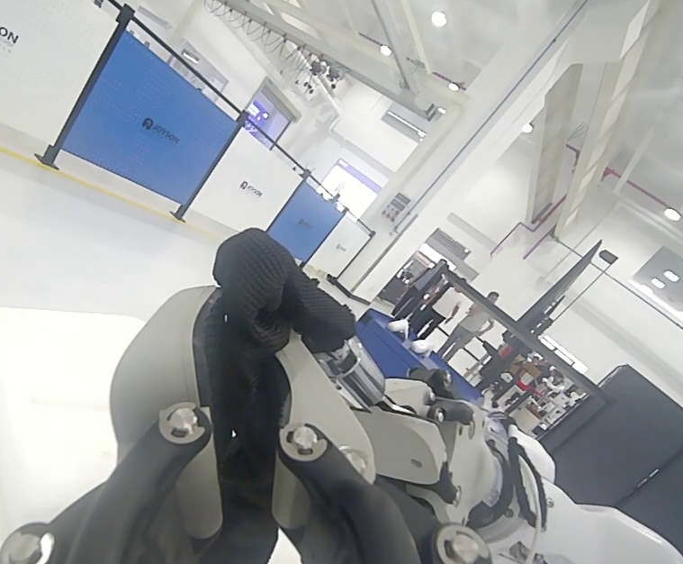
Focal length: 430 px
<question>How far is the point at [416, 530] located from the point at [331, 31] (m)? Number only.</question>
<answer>6.322</answer>
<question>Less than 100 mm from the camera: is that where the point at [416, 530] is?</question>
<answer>Yes.</answer>
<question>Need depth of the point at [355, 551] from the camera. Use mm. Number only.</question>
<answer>73</answer>
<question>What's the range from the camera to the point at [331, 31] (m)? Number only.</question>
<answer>5.608</answer>
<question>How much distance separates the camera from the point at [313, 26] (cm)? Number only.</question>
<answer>572.6</answer>
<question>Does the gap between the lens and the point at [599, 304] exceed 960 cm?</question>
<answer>No.</answer>
